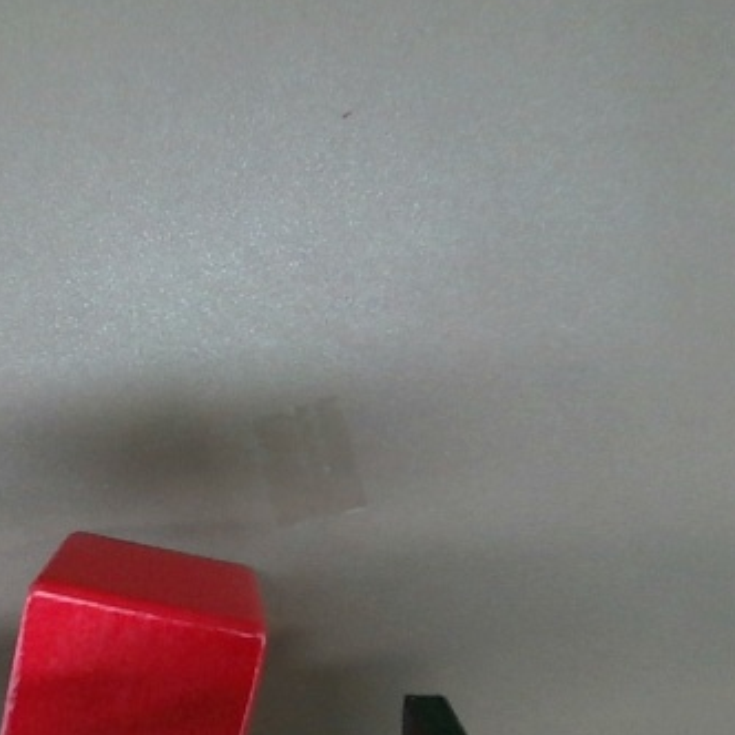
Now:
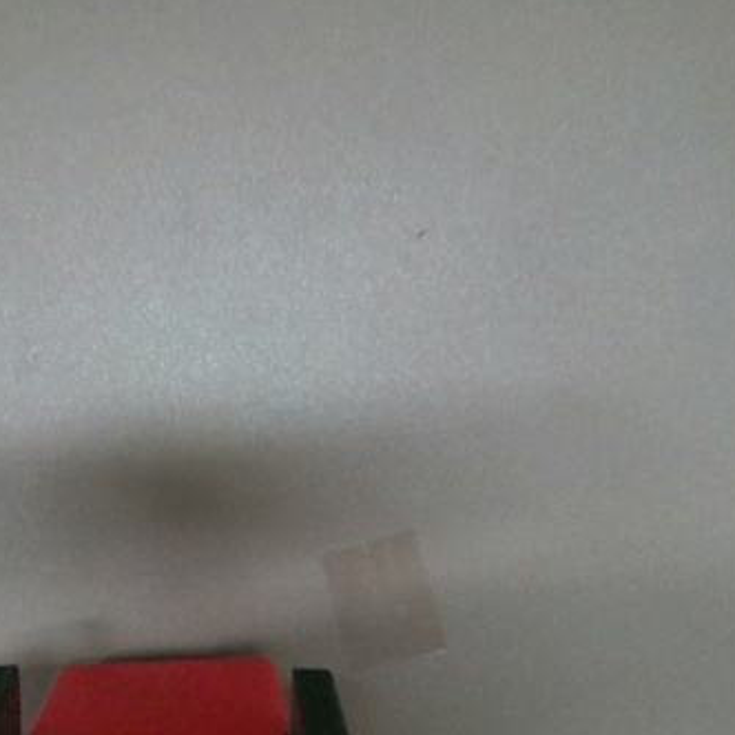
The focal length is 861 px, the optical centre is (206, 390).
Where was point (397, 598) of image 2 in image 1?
[323, 460]
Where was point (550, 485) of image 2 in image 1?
[466, 355]
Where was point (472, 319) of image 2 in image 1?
[395, 197]
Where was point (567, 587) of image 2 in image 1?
[482, 450]
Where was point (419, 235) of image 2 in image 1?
[345, 117]
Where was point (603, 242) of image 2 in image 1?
[520, 124]
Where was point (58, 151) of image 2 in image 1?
[0, 35]
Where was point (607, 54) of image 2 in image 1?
out of view
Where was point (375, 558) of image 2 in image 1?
[302, 423]
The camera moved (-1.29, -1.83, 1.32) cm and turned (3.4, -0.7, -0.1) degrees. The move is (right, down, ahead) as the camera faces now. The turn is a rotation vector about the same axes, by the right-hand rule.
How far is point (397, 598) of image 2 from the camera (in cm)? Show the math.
Same point in image 1: (323, 460)
Lens distortion: small
Corrected for the turn = (323, 460) rotated by (-3.4, 0.7, 0.1) degrees = (334, 512)
Disparity in y = 512 - 598 = -86 px
Pixels from centre = 512 - 390 = 122 px
Depth = (focal length * move down - pixels from centre * move ahead) / disparity = (861 * (-1.83) - 122 * 1.32) / (-86) = (-1575.63 - 161.04) / (-86) = -1736.67 / (-86) = 20.2 cm
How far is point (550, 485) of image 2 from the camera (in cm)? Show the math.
Same point in image 1: (466, 355)
Lens distortion: small
Corrected for the turn = (466, 355) rotated by (-3.4, 0.7, 0.1) degrees = (477, 407)
Disparity in y = 407 - 485 = -78 px
Pixels from centre = 407 - 390 = 17 px
Depth = (focal length * move down - pixels from centre * move ahead) / disparity = (861 * (-1.83) - 17 * 1.32) / (-78) = (-1575.63 - 22.44) / (-78) = -1598.07 / (-78) = 20.5 cm
